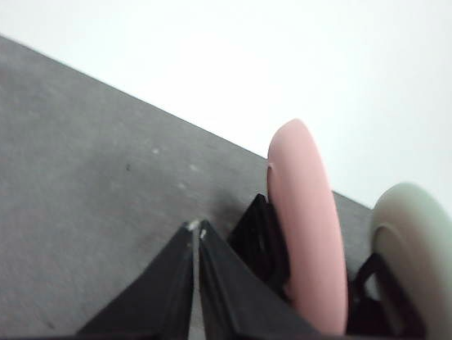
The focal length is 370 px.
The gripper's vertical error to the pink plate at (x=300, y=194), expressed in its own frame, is 67 mm down.
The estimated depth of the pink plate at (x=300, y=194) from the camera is 289 mm.
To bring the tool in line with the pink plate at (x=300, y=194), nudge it right.
